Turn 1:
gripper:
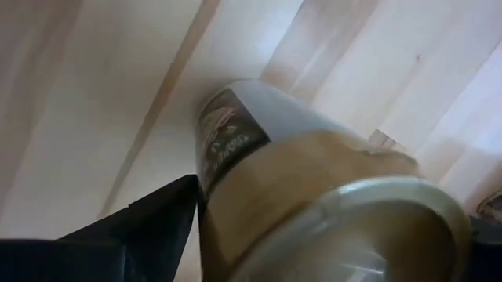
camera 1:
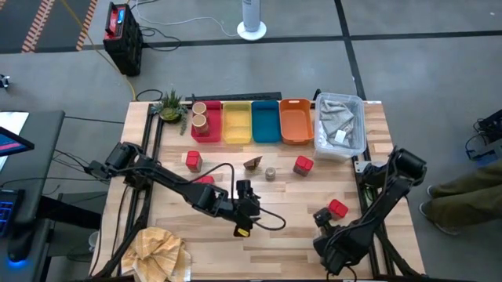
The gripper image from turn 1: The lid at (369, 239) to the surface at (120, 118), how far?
I'd say 5.4 in.
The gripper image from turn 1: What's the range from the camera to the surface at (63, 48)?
Close to 4.9 in.
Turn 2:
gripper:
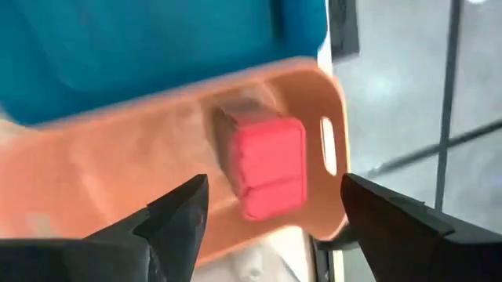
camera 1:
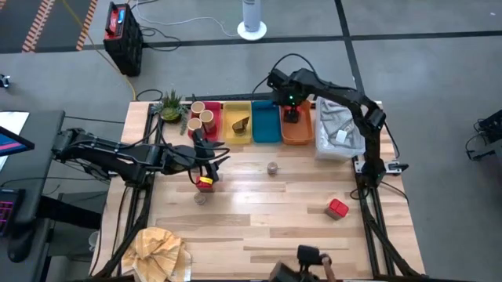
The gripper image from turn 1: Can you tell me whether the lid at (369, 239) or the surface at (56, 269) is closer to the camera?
The surface at (56, 269) is closest.
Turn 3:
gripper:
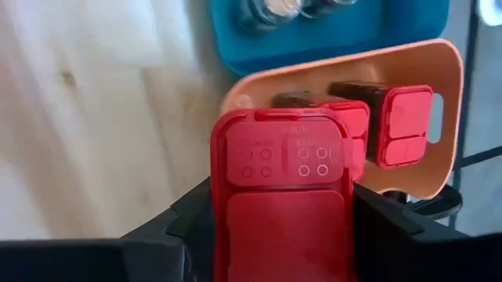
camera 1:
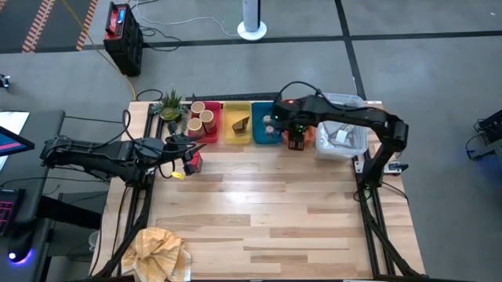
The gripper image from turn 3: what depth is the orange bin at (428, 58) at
Roughly 8.3 in.
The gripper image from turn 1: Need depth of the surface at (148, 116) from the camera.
I'd say 5.7 in.
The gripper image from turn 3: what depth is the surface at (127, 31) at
Estimated at 8.0 in.
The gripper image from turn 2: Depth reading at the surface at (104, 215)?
That's 8.0 in.
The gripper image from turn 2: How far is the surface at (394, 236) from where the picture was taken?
I'd estimate 3.0 in.
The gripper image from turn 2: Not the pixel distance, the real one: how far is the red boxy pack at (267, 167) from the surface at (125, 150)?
Roughly 4.7 in in a straight line.
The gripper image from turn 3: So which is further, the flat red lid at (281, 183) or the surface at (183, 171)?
The surface at (183, 171) is deeper.
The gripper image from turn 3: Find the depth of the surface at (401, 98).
Its depth is about 7.5 in.
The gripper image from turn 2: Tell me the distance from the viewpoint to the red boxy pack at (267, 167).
Estimated at 6.3 in.
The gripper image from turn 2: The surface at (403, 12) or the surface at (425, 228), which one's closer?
The surface at (425, 228) is closer to the camera.
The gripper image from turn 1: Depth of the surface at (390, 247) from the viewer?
2.5 in.
